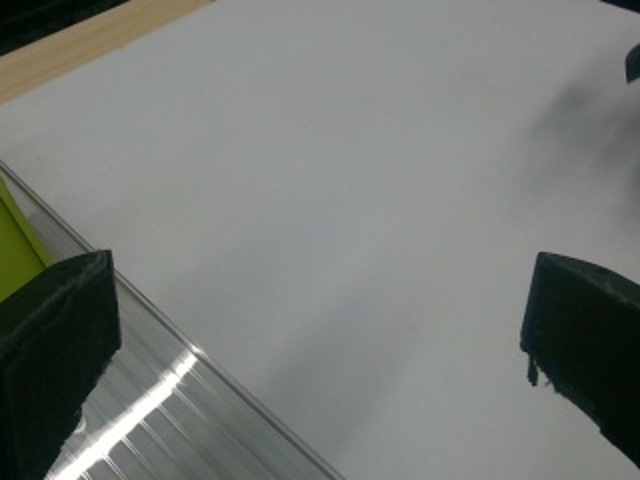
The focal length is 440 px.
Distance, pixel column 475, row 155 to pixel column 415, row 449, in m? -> 0.210 meters.
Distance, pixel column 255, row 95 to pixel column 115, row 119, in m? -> 0.109 meters.
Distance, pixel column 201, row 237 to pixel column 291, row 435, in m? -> 0.124 meters.
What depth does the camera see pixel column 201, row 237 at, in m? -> 0.260 meters.
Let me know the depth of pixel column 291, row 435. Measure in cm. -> 20.2 centimeters.
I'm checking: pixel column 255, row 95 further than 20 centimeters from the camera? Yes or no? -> Yes.
